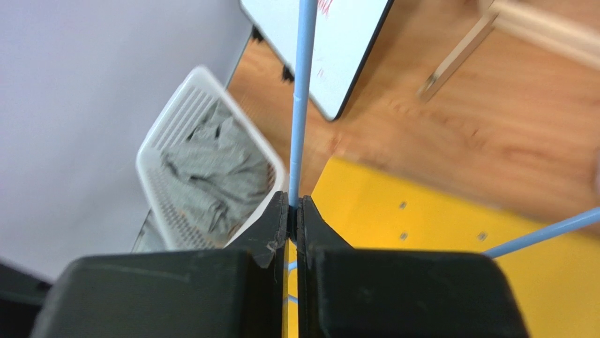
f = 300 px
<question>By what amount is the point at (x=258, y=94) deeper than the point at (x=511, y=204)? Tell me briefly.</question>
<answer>About 28.2 centimeters.</answer>
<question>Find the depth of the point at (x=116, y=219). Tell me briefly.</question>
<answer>Approximately 71.4 centimeters.</answer>
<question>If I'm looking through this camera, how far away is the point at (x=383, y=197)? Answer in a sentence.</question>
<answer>I'd say 35.8 centimeters.</answer>
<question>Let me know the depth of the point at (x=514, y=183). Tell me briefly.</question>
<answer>Roughly 35.8 centimeters.</answer>
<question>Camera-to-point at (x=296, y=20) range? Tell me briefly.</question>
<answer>About 50.7 centimeters from the camera.</answer>
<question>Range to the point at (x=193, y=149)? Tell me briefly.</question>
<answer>Close to 51.1 centimeters.</answer>
